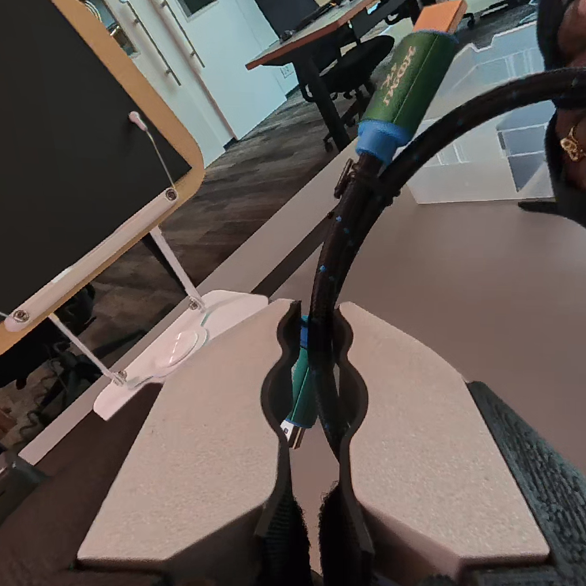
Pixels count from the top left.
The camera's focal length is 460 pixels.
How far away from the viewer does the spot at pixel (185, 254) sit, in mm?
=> Around 3329 mm.
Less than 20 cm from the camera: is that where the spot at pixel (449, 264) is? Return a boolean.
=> False
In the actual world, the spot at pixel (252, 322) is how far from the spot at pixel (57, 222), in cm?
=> I get 42.2 cm.
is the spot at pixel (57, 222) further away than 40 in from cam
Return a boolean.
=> False
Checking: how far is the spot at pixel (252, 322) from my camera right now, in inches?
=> About 4.5 in from the camera.
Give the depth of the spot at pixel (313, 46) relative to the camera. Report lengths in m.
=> About 2.544 m.
